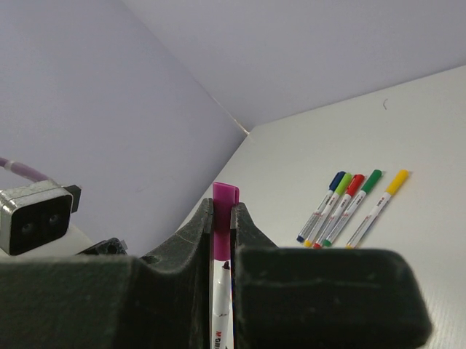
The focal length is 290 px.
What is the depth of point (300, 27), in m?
0.576
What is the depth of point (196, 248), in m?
0.084
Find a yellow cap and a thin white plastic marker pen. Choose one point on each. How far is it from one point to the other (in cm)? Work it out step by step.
Yellow cap: at (402, 176), depth ≈ 39.4 cm
Thin white plastic marker pen: at (311, 222), depth ≈ 45.6 cm
Offset across the image ≈ 13.3 cm
Depth offset = 45.6 − 39.4 = 6.2 cm
Total distance = √(offset across the image² + depth offset²) = √(13.3² + 6.2²) = 14.7 cm
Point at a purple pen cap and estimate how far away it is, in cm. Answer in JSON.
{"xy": [226, 195], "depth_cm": 14.4}
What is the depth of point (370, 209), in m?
0.404
